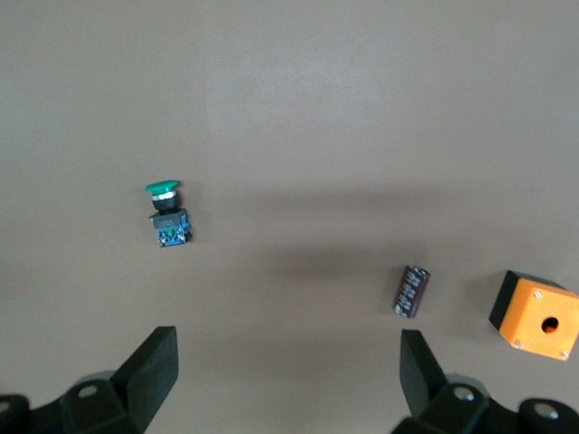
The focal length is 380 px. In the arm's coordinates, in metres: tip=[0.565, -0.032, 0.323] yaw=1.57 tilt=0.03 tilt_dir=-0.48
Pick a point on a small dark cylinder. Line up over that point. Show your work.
Small dark cylinder: pixel (411, 290)
Where the gripper would land: (309, 211)
Offset right in the picture: about 0.126 m
Offset up in the picture: about -0.101 m
Picture right, in the arm's axes = (cos(yaw), sin(yaw)) = (cos(1.57), sin(1.57)) = (0.001, 1.000)
Picture up, in the arm's axes = (-sin(yaw), cos(yaw)) = (-1.000, 0.001)
Move = offset right * picture right + offset up * picture up = 0.126 * (0.001, 1.000) + (-0.101) * (-1.000, 0.001) = (0.101, 0.126) m
Goal = tip + move = (0.565, -0.032) + (0.101, 0.126) = (0.666, 0.094) m
Length of the move = sqrt(0.101^2 + 0.126^2) = 0.161 m
Lined up to begin with (within 0.02 m)? 0.161 >= 0.02, so no
